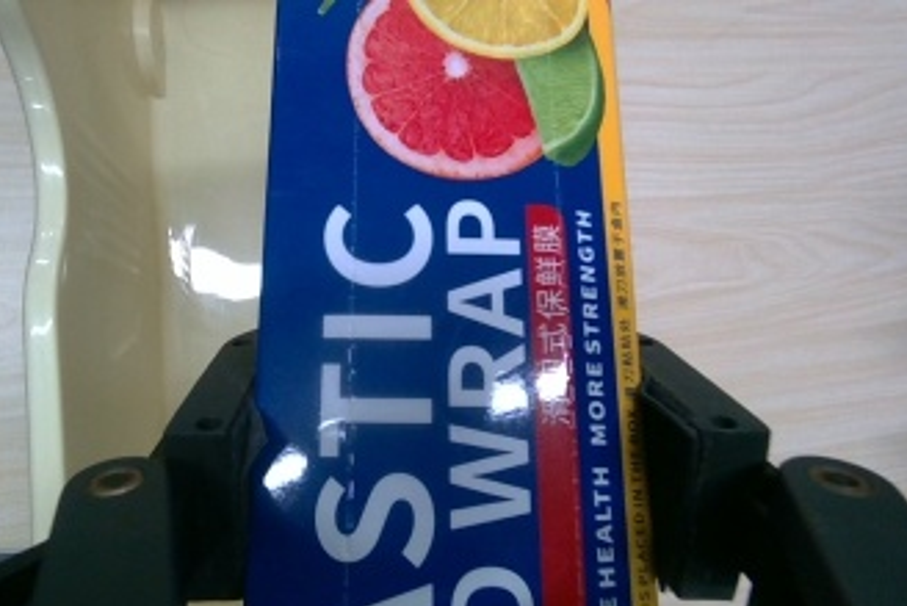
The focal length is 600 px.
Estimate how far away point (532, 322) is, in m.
0.086
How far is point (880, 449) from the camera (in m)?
0.428
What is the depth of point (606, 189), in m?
0.091
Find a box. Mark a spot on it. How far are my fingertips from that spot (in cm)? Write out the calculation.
Where the fingertips would meet: at (427, 372), depth ≈ 11.4 cm
Box: at (452, 529), depth ≈ 7.9 cm
Forward = object depth - fingertip depth = 7.9 - 11.4 = -3.5 cm
Right of the fingertips ≈ 0.0 cm
Down from the fingertips ≈ 1.8 cm
Distance = √(forward² + right² + down²) = √((-3.5)² + 0.0² + 1.8²) = 3.9 cm
